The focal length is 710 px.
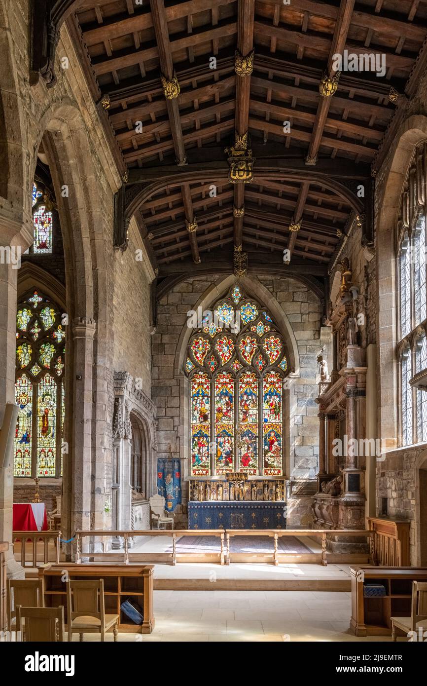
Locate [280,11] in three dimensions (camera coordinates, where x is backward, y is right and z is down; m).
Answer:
(-9.01, 0.86, -4.22)

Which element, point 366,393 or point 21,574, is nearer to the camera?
point 21,574

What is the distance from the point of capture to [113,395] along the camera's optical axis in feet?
38.8

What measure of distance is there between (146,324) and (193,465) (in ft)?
12.5

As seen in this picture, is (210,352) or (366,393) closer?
(366,393)

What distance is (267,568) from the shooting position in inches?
399

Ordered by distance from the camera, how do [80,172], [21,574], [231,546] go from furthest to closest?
[231,546], [80,172], [21,574]

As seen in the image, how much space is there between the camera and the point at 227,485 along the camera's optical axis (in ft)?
55.8

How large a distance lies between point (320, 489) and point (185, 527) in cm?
394

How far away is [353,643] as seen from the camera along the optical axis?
4758 millimetres

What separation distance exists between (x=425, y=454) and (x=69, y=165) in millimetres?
6241

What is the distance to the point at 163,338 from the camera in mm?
17844

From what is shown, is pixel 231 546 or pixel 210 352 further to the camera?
pixel 210 352

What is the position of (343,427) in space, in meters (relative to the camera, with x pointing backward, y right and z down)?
(-14.05, 2.58, 1.68)

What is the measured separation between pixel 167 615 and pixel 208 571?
8.14ft

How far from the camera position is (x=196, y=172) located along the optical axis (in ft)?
40.8

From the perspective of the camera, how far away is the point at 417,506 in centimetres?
888

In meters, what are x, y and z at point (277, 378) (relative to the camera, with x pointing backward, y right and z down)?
(-18.19, 1.66, 0.91)

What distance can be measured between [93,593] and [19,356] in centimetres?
1119

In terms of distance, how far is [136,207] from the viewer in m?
12.4

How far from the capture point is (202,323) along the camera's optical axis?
18375mm

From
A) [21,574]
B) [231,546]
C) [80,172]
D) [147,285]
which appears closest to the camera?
[21,574]

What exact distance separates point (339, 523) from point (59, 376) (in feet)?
23.7
